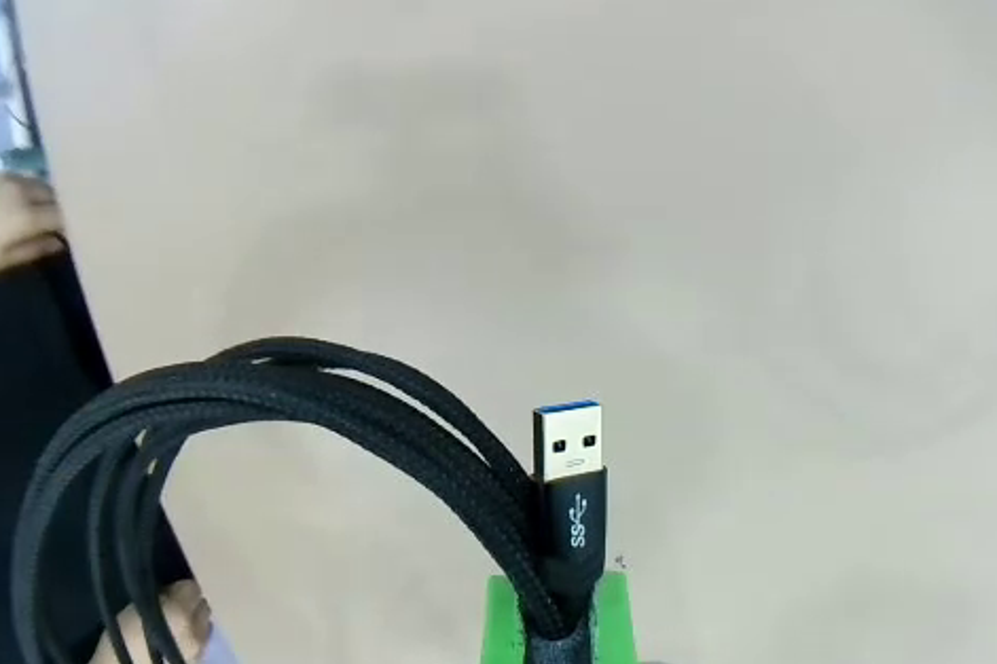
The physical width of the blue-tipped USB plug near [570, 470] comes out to 12 mm.
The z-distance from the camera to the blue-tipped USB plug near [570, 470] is 130 mm.
